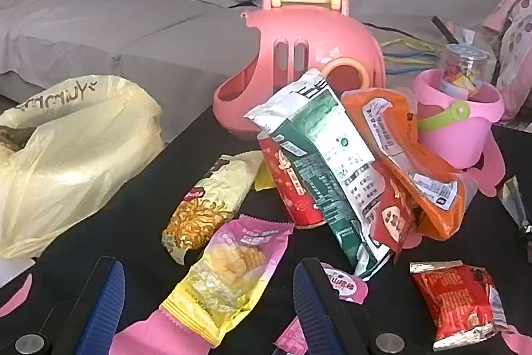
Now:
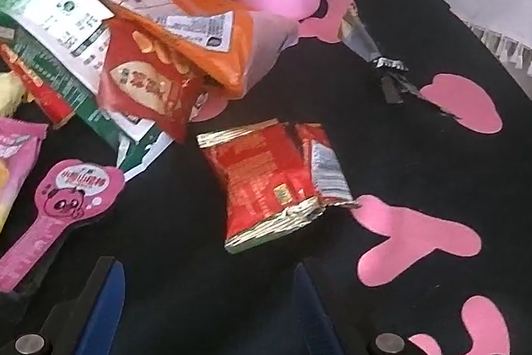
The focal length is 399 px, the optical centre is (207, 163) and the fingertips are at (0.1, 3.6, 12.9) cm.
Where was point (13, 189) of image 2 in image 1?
[269, 272]
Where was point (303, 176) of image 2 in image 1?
[486, 309]
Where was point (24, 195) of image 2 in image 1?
[277, 279]
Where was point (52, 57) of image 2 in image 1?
[331, 182]
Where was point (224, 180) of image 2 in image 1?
[436, 302]
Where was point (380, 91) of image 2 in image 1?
[524, 251]
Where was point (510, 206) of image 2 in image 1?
out of view
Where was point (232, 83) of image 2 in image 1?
[445, 233]
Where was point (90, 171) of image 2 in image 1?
[340, 276]
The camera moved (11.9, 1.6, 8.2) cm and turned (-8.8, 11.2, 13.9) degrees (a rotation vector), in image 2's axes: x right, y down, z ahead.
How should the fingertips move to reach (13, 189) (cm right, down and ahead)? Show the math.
Same point in image 1: (269, 272)
Lens distortion: too large to triangulate
Depth by eye ≈ 21.3 cm
Right of the camera ≈ -11.4 cm
Down from the camera ≈ 1.6 cm
From the fingertips = (right, down, depth) - fingertips = (-11.4, 1.6, 21.3) - (0.1, 3.6, 12.9) = (-11.5, -2.0, 8.4) cm
Between the fingers? no
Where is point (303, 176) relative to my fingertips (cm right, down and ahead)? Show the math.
Same point in image 1: (486, 309)
Lens distortion: too large to triangulate
Depth by eye ≈ 17.0 cm
Right of the camera = (x - centre x) · depth / focal length = (303 - 207) · 17.0 / 399 = 4.1 cm
Down from the camera = (y - centre y) · depth / focal length = (176 - 163) · 17.0 / 399 = 0.6 cm
From the fingertips = (right, down, depth) - fingertips = (4.1, 0.6, 17.0) - (0.1, 3.6, 12.9) = (4.0, -3.0, 4.1) cm
Between the fingers? no
